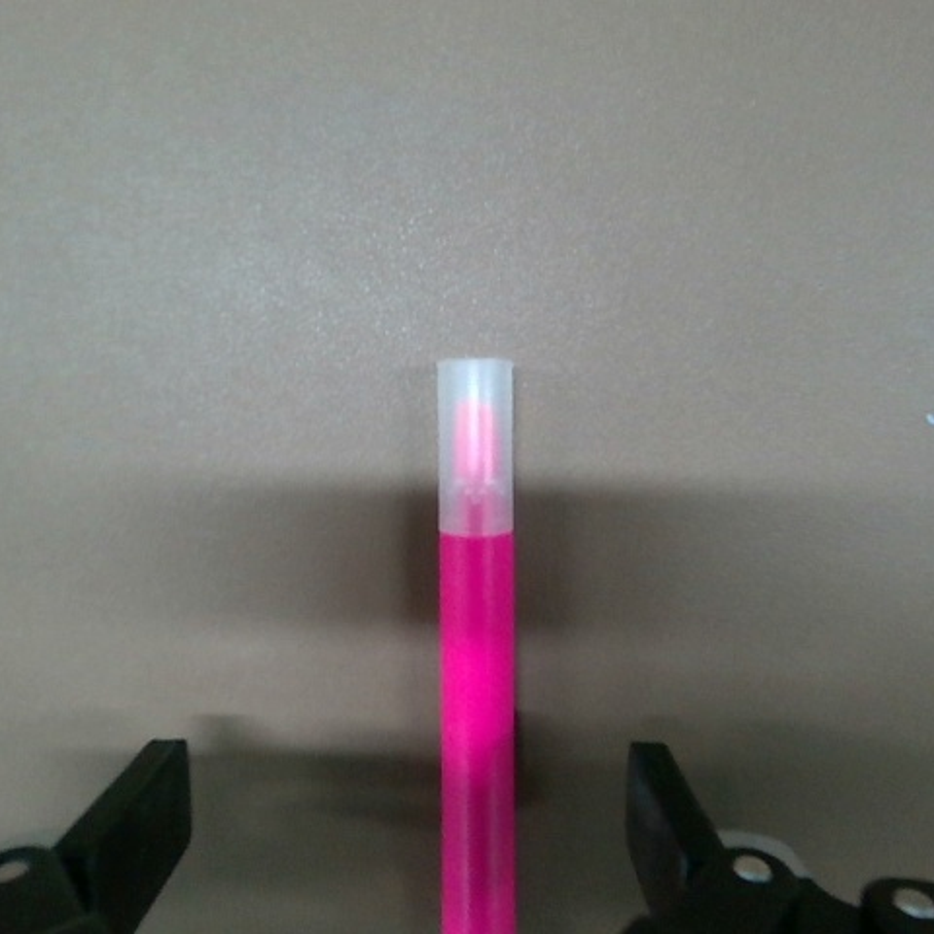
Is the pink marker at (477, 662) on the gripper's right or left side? right
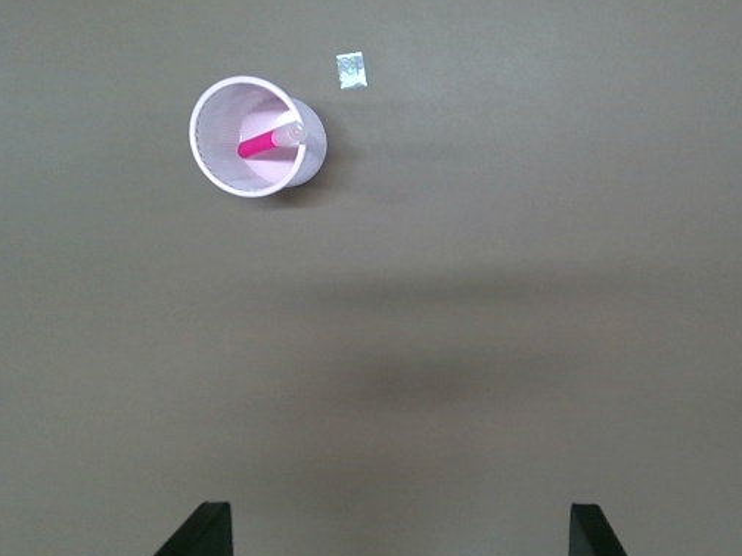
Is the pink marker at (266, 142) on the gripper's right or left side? left
